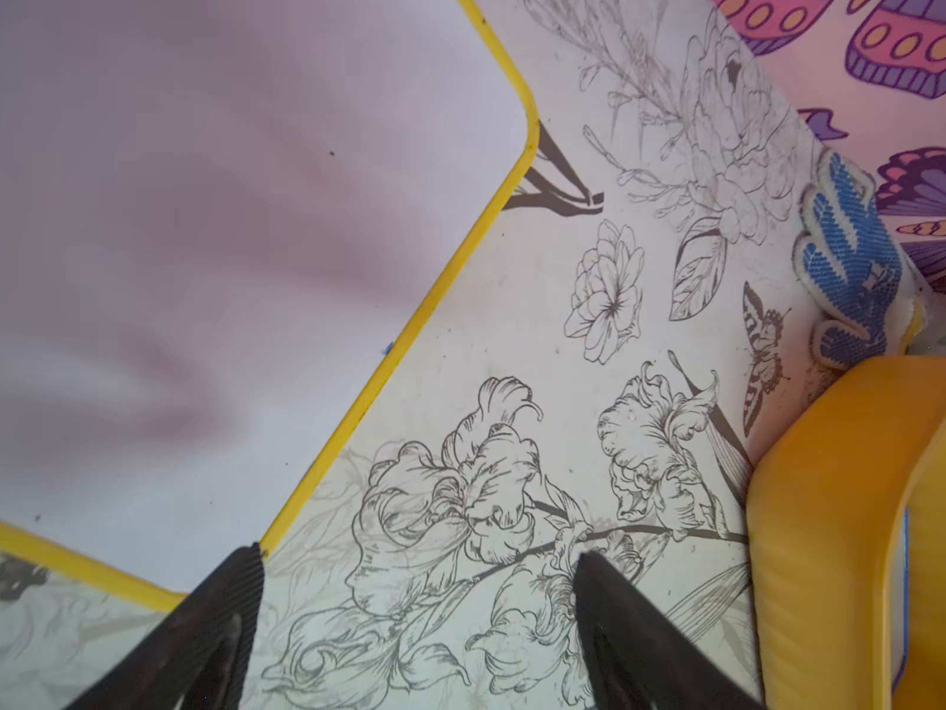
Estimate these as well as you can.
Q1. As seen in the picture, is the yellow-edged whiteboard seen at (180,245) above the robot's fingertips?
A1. Yes.

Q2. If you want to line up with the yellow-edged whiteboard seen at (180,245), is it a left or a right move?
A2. I'm going with left.

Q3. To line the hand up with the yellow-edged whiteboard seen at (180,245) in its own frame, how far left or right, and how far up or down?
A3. You'd move 69 mm to the left and 61 mm up.

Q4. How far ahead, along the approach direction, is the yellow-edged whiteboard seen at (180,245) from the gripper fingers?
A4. 53 mm ahead.

